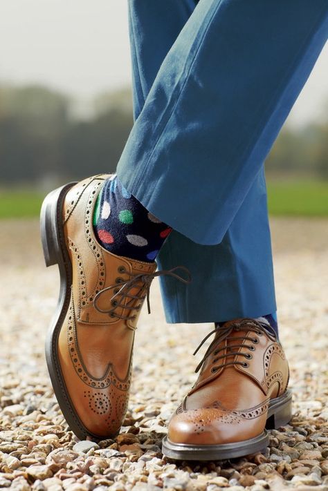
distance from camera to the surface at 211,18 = 86.1 centimetres
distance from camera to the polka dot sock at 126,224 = 95.9 centimetres
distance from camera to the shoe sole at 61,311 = 100.5 centimetres
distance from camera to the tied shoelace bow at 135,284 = 97.7 centimetres
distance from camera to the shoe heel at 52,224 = 102.8 centimetres
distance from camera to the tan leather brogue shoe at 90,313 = 98.3 centimetres
